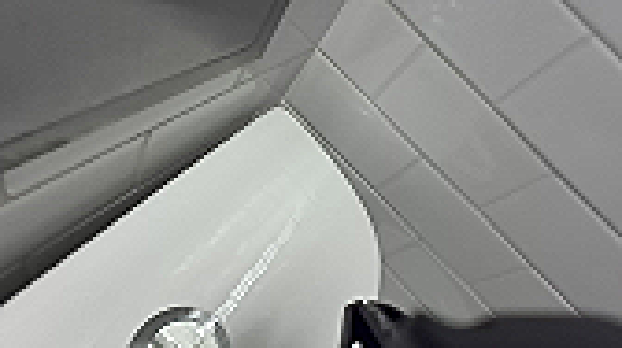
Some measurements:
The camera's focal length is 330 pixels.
Pixel x=497, y=164 is less than 0.2 m from camera, true? Answer: no
What's the camera depth reading for pixel x=342, y=209? No need to be exact. Tell me briefly. Answer: Roughly 0.33 m from the viewpoint.
Assess if pixel x=286, y=183 is at a larger distance from the camera than pixel x=449, y=216. Answer: no
Pixel x=349, y=205 — depth? No need to be exact. Tell me briefly. Answer: About 0.34 m from the camera.
I'd like to know the distance between pixel x=342, y=209 and pixel x=349, y=205. No need to be exact. Tell me briefly. Answer: approx 0.01 m
